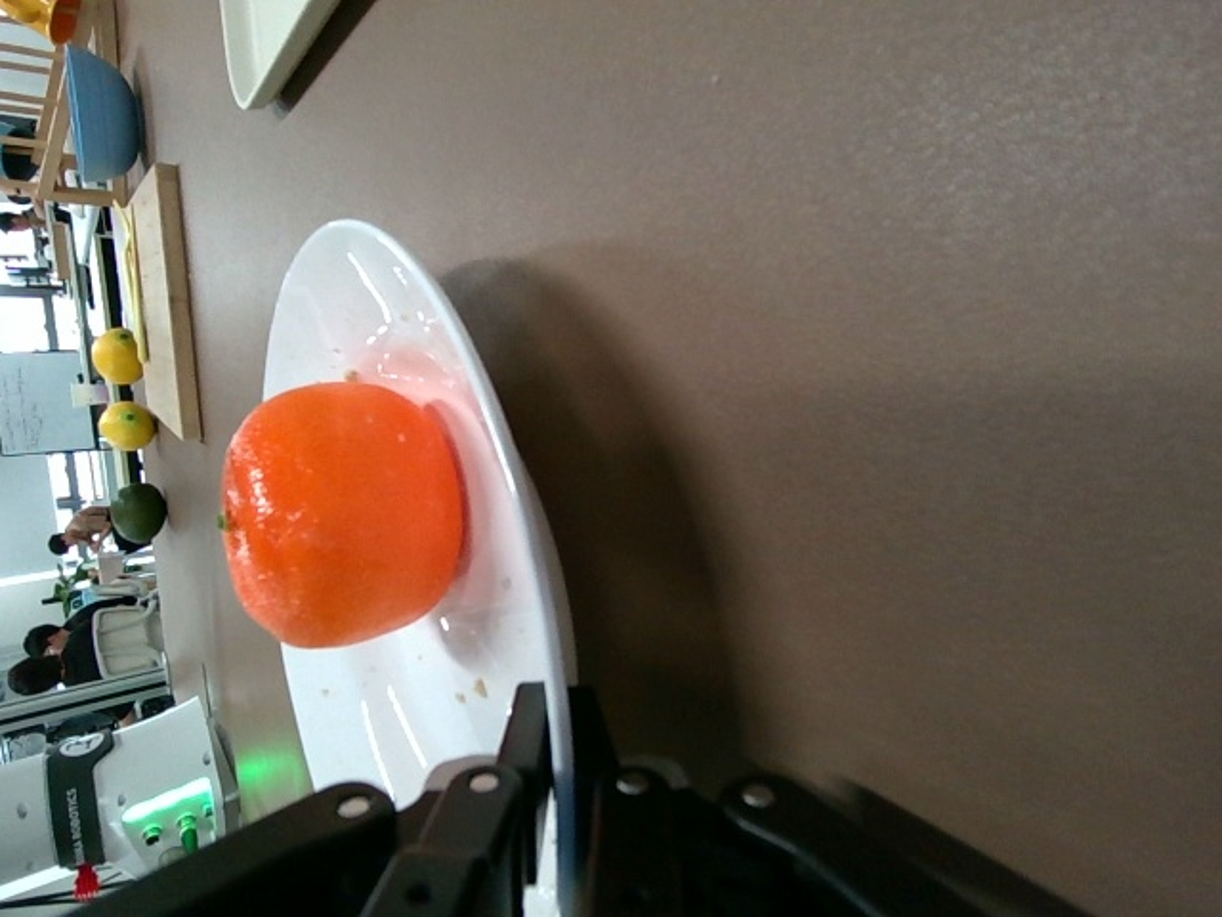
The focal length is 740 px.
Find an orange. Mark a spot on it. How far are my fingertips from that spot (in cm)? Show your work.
Where the fingertips would meet: at (567, 730), depth ≈ 16.4 cm
Orange: at (340, 486), depth ≈ 18.9 cm
Ahead = object depth - fingertip depth = 18.9 - 16.4 = 2.5 cm
Right of the fingertips ≈ -6.0 cm
Down from the fingertips ≈ -5.3 cm
Total distance = √(ahead² + right² + down²) = √(2.5² + (-6.0)² + (-5.3)²) = 8.4 cm
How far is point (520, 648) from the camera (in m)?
0.20
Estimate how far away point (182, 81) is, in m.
0.56
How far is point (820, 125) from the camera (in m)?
0.11
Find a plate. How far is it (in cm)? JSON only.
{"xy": [396, 705], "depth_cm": 27.0}
